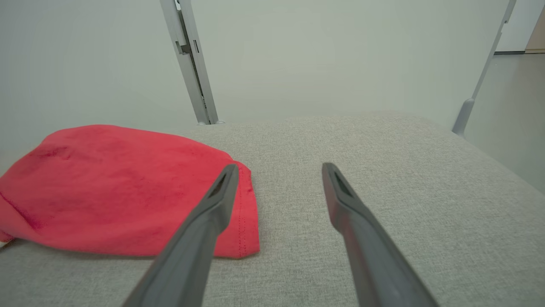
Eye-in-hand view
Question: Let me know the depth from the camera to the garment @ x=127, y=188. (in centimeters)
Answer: Approximately 22.8 cm.

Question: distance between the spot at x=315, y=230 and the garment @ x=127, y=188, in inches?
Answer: Approximately 8.1 in.

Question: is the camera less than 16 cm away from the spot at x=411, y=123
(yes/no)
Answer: No.

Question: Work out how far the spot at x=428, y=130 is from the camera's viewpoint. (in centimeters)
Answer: Approximately 36.2 cm.

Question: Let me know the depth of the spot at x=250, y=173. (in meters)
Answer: Approximately 0.259 m.

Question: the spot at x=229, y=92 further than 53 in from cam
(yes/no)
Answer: No.

